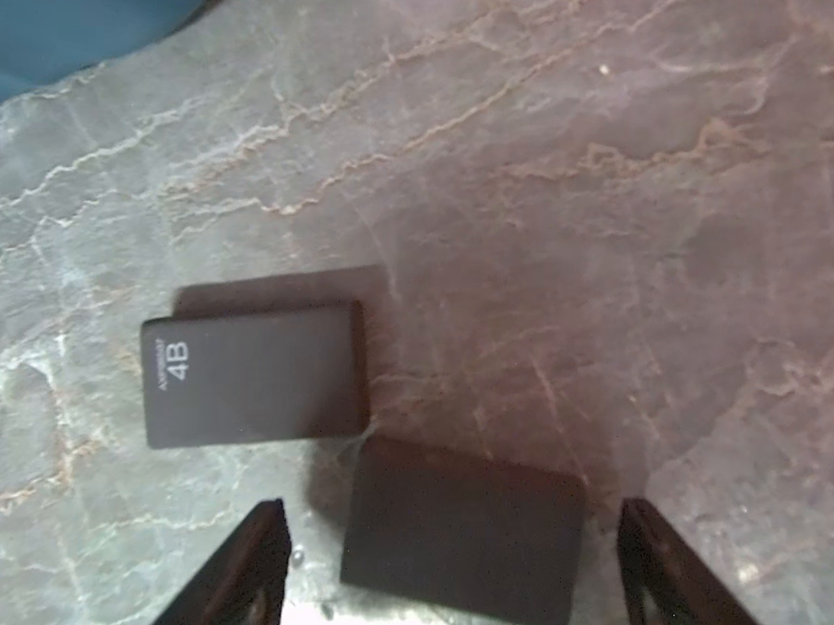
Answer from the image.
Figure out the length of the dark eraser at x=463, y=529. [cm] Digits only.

4.4

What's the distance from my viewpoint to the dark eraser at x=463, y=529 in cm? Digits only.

9.5

